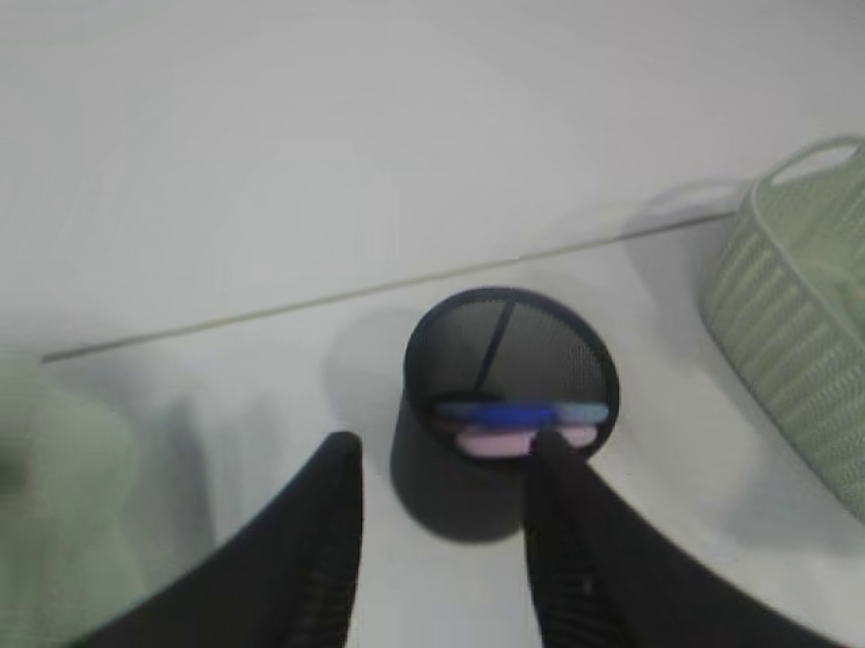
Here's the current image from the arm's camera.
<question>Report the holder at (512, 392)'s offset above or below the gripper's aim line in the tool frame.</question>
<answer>79 millimeters down</answer>
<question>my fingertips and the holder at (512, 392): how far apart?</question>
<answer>195 millimeters</answer>
